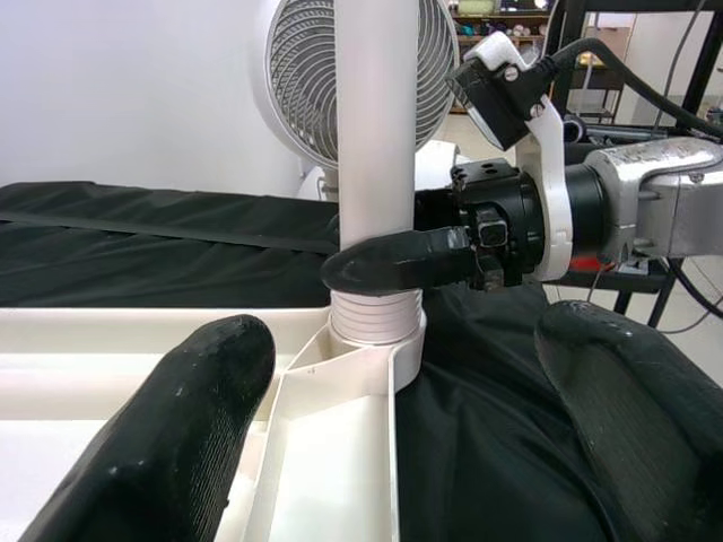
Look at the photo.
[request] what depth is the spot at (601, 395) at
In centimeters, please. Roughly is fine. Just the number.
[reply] 8
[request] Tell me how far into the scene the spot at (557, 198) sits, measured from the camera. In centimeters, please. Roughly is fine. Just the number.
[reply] 22
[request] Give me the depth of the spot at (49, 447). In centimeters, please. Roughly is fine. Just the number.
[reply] 23
